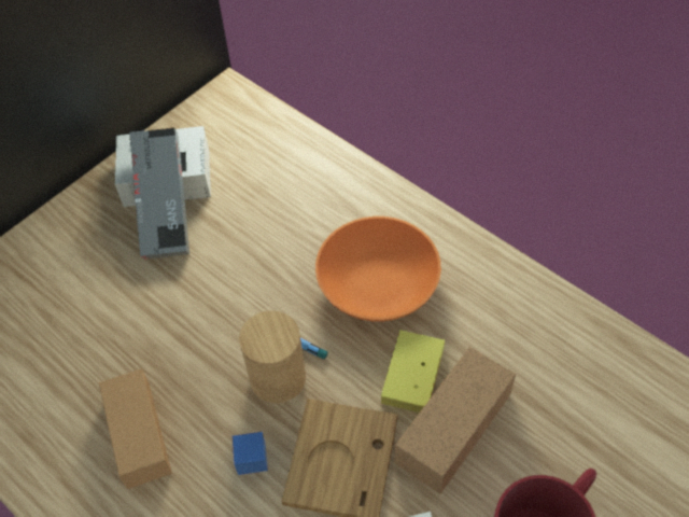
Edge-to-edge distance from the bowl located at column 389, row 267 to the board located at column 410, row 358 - 1.2 cm
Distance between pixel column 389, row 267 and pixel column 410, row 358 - 12.8 cm
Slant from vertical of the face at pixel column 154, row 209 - 63°
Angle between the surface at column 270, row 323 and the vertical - 90°
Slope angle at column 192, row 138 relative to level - 0°
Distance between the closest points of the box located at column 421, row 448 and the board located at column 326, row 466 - 0.5 cm
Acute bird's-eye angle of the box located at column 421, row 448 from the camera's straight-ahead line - 40°
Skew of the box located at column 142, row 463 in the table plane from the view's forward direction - 17°
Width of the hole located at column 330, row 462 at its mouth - 4.6 cm
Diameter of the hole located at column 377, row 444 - 1.2 cm
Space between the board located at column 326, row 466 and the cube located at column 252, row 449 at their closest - 2.2 cm
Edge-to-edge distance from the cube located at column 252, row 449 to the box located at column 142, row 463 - 6.5 cm
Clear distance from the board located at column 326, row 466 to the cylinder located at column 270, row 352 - 1.5 cm
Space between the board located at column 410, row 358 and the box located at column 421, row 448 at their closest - 0.3 cm
